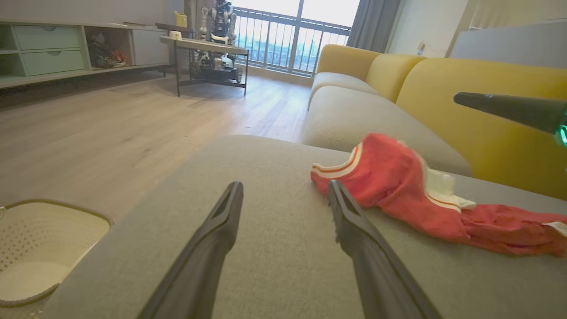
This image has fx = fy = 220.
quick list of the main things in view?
Sofa, red clothing, basket, table, cabinet, window, curtain, gripper fingers
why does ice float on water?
Ice is less dense than liquid water because its molecules are spaced further apart in the crystal structure.
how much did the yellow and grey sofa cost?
Can't tell from a photo.
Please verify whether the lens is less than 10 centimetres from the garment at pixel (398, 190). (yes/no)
no
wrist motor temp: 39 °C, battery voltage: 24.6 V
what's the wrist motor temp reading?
39 °C
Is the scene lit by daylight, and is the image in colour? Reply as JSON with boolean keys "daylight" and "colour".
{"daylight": true, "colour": true}
